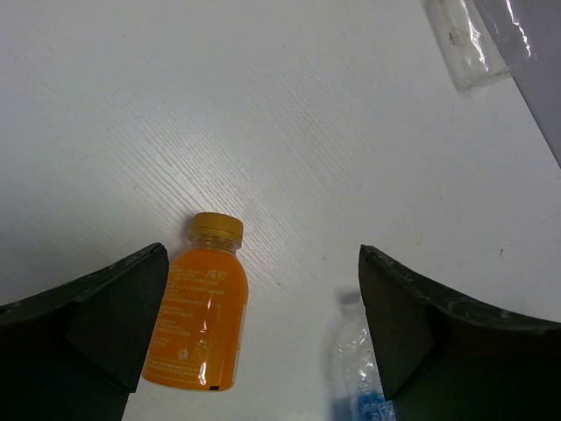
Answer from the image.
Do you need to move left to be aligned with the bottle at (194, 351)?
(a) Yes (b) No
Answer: a
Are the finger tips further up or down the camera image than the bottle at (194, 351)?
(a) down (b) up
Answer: b
